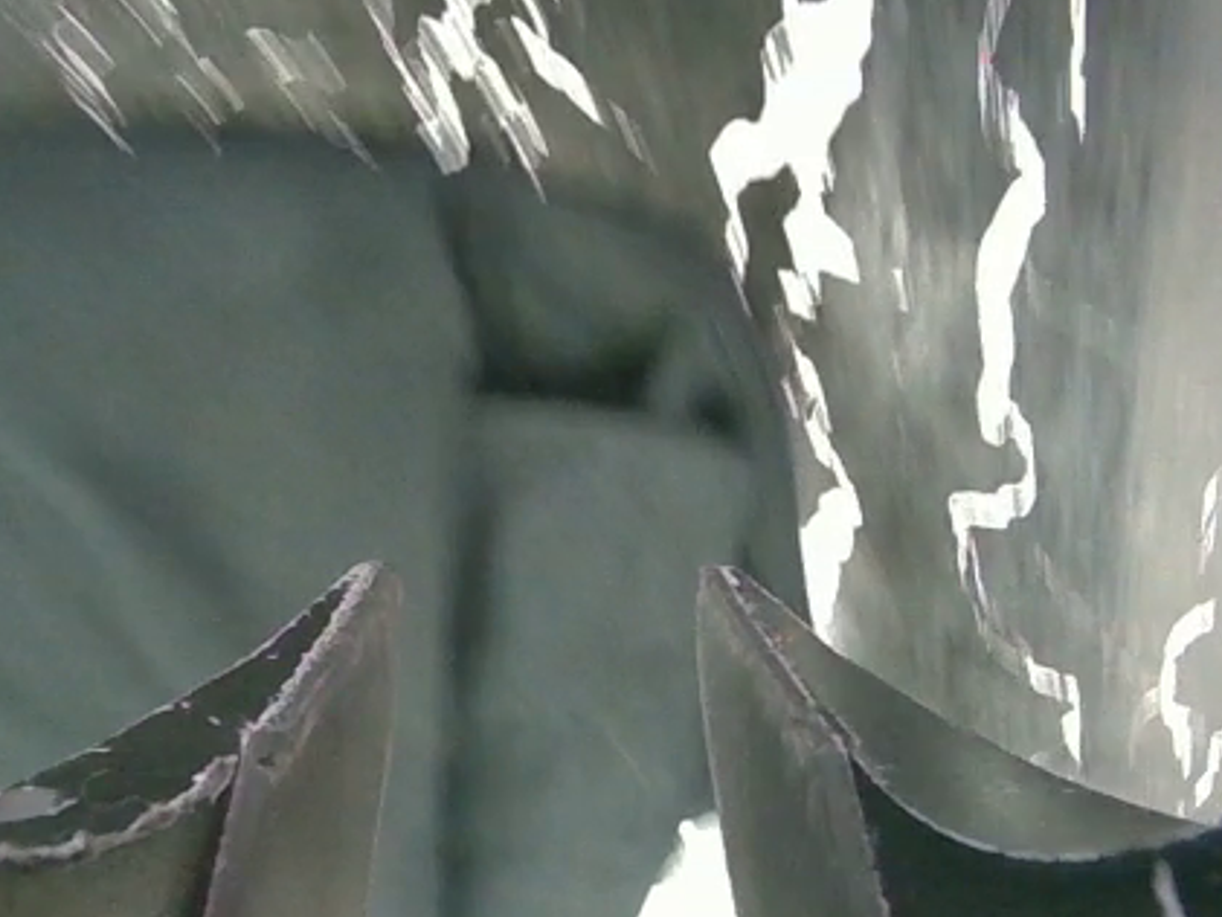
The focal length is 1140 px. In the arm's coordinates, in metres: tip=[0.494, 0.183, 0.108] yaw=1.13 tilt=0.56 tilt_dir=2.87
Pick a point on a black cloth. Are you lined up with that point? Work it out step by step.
Black cloth: at (1, 433)
Where the gripper would land: (599, 396)
Offset right in the picture: about -0.136 m
Offset up in the picture: about -0.011 m
Picture right, in the arm's axes = (cos(yaw), sin(yaw)) = (cos(1.13), sin(1.13)) = (0.427, 0.904)
Picture up, in the arm's axes = (-sin(yaw), cos(yaw)) = (-0.904, 0.427)
Move = offset right * picture right + offset up * picture up = -0.136 * (0.427, 0.904) + (-0.011) * (-0.904, 0.427) = (-0.048, -0.128) m
Target = tip + move = (0.494, 0.183) + (-0.048, -0.128) = (0.446, 0.055) m
Distance to move = sqrt((-0.048)^2 + (-0.128)^2) = 0.137 m
Lined up (within 0.02 m)? 0.137 >= 0.02, so no
